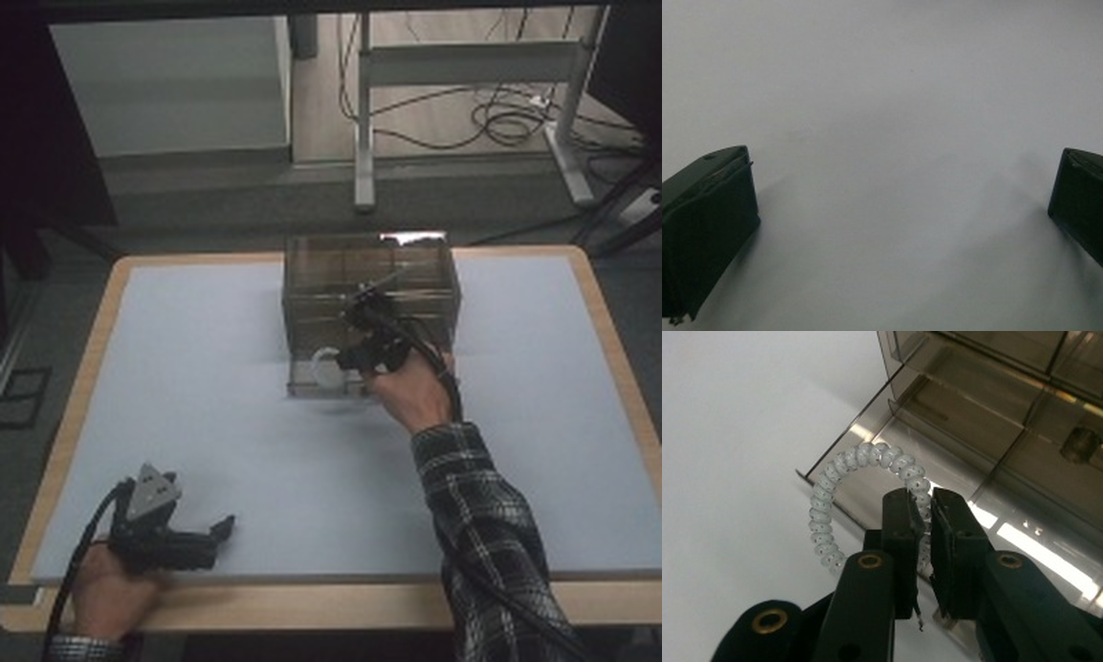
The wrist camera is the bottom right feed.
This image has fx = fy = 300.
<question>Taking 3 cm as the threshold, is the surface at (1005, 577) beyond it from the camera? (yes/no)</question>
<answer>yes</answer>
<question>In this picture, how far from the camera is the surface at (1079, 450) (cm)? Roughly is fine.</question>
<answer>11 cm</answer>
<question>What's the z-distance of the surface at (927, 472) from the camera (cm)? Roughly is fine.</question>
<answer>17 cm</answer>
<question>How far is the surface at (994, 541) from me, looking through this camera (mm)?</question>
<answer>154 mm</answer>
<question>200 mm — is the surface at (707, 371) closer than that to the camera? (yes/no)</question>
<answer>no</answer>
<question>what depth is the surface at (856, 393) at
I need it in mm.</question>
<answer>206 mm</answer>
